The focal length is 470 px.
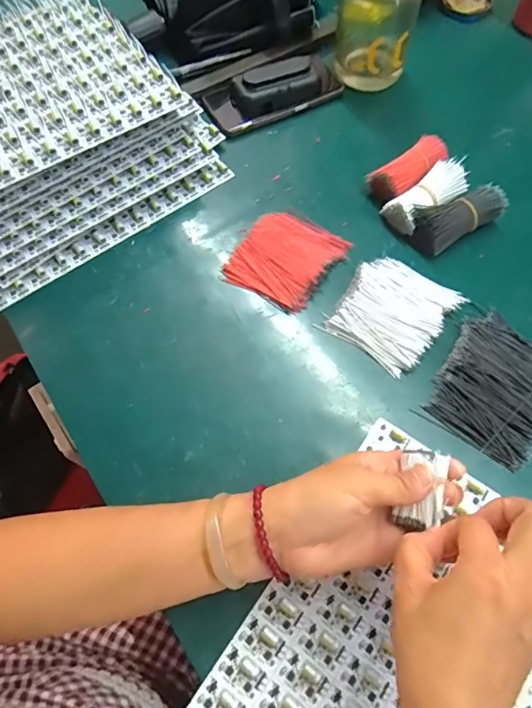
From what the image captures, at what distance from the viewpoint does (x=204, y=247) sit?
486 millimetres

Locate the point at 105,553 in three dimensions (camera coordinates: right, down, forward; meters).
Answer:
(-0.104, 0.129, 0.307)

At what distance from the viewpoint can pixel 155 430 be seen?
40.0 centimetres

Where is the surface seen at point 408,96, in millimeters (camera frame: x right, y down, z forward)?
(173, -312, 574)

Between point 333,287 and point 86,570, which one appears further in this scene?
point 333,287

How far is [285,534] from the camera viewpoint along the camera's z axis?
0.294m

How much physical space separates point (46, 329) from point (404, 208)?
363 millimetres

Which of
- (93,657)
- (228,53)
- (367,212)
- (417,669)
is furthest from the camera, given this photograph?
(228,53)

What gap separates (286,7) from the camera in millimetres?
563

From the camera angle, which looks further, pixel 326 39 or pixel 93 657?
pixel 326 39

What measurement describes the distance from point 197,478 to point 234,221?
0.888 feet

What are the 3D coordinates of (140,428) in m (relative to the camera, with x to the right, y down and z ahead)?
(-0.107, 0.063, 0.401)

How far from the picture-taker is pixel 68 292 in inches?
18.09

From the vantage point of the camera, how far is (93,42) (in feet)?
1.664

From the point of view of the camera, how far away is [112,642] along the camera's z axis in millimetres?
399

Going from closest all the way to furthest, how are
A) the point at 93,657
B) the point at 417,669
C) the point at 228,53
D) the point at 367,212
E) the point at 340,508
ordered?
the point at 417,669 → the point at 340,508 → the point at 93,657 → the point at 367,212 → the point at 228,53

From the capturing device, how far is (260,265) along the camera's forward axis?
0.462 metres

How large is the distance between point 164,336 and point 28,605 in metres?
0.233

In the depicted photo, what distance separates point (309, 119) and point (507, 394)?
1.269 ft

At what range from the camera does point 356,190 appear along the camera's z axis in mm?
520

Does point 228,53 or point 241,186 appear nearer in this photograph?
point 241,186

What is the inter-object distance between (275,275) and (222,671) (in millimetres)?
324

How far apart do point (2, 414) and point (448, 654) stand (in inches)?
26.47
